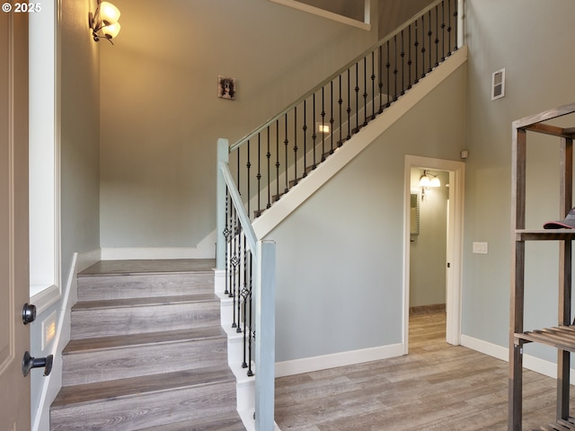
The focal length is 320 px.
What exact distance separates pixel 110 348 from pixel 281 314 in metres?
1.41

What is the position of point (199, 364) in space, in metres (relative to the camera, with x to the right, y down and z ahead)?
(-0.63, 1.06, 2.29)

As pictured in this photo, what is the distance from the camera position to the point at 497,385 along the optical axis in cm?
280

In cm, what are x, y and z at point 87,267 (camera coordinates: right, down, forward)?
(-183, 47, 292)

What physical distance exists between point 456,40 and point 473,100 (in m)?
0.88

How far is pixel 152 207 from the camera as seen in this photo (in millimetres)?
3811

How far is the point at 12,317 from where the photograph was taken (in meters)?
0.90

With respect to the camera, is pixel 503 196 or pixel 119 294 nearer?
pixel 119 294

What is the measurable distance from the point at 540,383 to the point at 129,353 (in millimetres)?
3391

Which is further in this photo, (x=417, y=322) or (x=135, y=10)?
(x=417, y=322)

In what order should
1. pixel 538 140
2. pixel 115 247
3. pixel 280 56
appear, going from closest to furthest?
1. pixel 538 140
2. pixel 115 247
3. pixel 280 56

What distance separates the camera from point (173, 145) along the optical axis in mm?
3906

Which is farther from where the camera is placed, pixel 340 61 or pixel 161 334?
pixel 340 61

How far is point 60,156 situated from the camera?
2043mm

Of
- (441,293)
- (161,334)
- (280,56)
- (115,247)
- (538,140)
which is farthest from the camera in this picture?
(441,293)

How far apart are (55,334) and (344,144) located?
2739 millimetres

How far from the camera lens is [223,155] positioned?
282 cm

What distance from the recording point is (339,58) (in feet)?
15.8

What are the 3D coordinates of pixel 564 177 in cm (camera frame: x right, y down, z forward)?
(142, -20, 163)

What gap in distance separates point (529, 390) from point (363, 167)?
241 cm

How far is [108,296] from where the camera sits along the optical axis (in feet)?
8.41

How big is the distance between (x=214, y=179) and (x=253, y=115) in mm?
1022

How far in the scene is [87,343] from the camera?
7.14 ft
